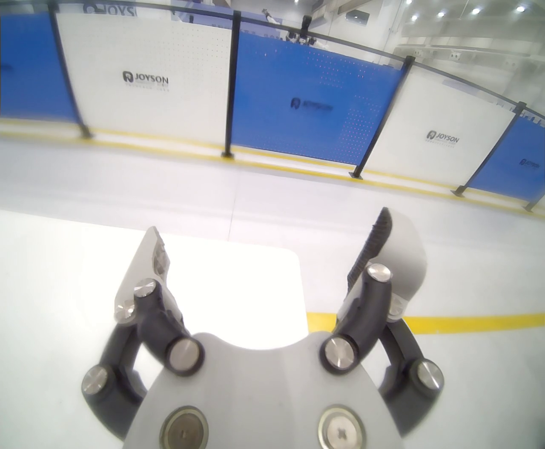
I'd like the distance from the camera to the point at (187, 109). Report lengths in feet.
The range from the camera to the point at (187, 109) is 6.1 ft.
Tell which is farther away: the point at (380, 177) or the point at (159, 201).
Of the two, the point at (380, 177) and the point at (159, 201), the farther is the point at (380, 177).
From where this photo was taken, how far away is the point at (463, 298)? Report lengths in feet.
In camera coordinates, the point at (463, 298) has a depth of 4.1 ft.
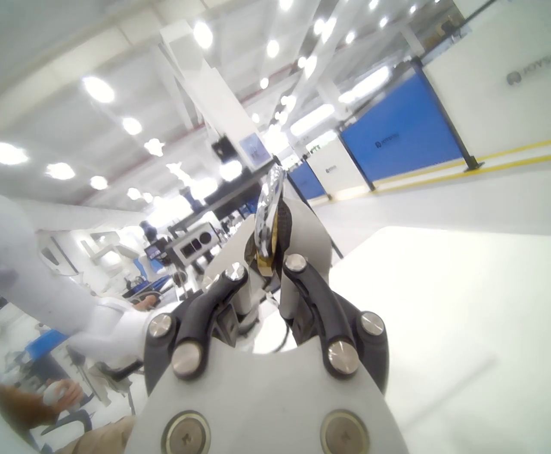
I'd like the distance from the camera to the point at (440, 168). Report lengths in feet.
The range from the camera to the point at (440, 168) is 7.1 ft.
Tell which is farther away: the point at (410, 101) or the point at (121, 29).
Of the two, the point at (410, 101) and the point at (121, 29), the farther is the point at (121, 29).
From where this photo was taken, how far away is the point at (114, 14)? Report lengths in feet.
In camera coordinates, the point at (114, 14) has a depth of 7.3 ft.
